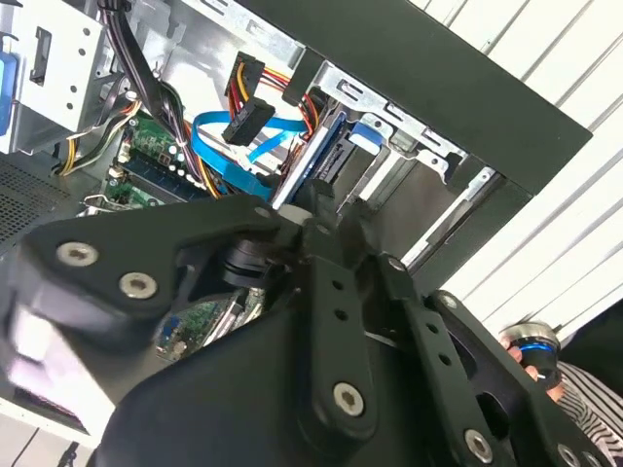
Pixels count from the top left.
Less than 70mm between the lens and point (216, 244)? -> no
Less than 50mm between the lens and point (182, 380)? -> no
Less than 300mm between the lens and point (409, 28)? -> yes
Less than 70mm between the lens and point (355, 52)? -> no
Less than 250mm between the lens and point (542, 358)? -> no
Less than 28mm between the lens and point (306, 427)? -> no
